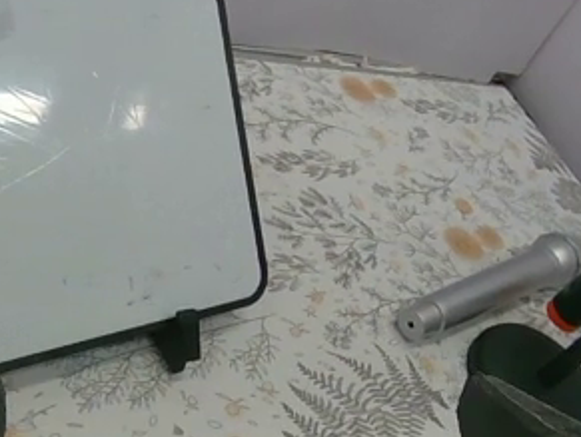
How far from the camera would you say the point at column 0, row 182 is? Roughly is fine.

~0.40 meters

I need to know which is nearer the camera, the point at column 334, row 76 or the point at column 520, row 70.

The point at column 334, row 76

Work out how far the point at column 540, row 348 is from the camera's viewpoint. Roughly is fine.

~0.62 meters

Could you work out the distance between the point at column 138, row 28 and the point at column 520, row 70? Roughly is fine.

~0.67 meters

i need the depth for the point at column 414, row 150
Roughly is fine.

~0.78 meters

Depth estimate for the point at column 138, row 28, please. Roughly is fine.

~0.46 meters

